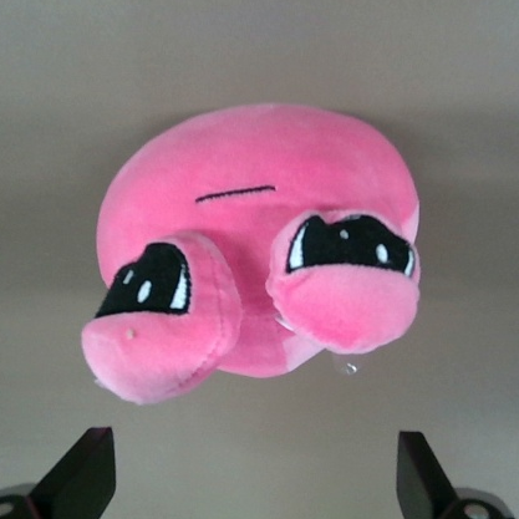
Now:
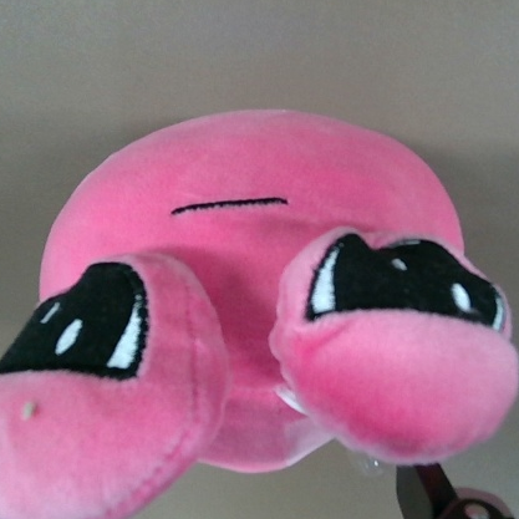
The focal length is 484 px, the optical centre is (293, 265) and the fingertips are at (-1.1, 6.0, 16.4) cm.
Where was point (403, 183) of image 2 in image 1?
[362, 163]
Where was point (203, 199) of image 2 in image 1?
[216, 190]
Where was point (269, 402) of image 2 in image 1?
[270, 325]
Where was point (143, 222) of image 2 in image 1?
[176, 209]
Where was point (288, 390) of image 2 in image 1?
[280, 316]
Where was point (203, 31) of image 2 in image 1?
[204, 32]
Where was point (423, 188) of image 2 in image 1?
[380, 163]
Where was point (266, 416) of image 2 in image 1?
[269, 334]
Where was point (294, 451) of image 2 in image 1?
[292, 359]
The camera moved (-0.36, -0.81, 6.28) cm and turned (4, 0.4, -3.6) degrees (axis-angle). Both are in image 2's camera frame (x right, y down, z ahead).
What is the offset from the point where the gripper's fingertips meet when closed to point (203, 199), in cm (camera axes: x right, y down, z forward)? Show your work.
In image 1: (216, 190)
Lens distortion: too large to triangulate
Depth ≈ 16.8 cm
Right of the camera = (x - centre x) · depth / focal length = (203 - 293) · 16.8 / 484 = -3.1 cm
Down from the camera = (y - centre y) · depth / focal length = (199 - 265) · 16.8 / 484 = -2.3 cm
From the fingertips = (right, down, depth) - fingertips = (-3.1, -2.3, 16.8) - (-1.1, 6.0, 16.4) = (-2.0, -8.3, 0.4) cm
Would the fingertips close on that exact spot? no
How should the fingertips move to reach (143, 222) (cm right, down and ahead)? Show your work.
In image 1: (176, 209)
Lens distortion: small
Without the rotation = (176, 209) rotated by (-4, -0.4, 3.6) degrees = (176, 236)
Disparity in x = 176 - 143 = 33 px
Pixels from centre = 176 - 293 = -117 px
Depth = (focal length · move right - pixels from centre · move ahead) / disparity = (484 · (-0.36) - (-117) · 6.28) / 33 = (-174.24 - (-734.76)) / 33 = 560.52 / 33 = 17.0 cm
Right of the camera = (x - centre x) · depth / focal length = (143 - 293) · 17.0 / 484 = -5.3 cm
Down from the camera = (y - centre y) · depth / focal length = (222 - 265) · 17.0 / 484 = -1.5 cm
From the fingertips = (right, down, depth) - fingertips = (-5.3, -1.5, 17.0) - (-1.1, 6.0, 16.4) = (-4.2, -7.5, 0.6) cm
Would the fingertips close on that exact spot? no
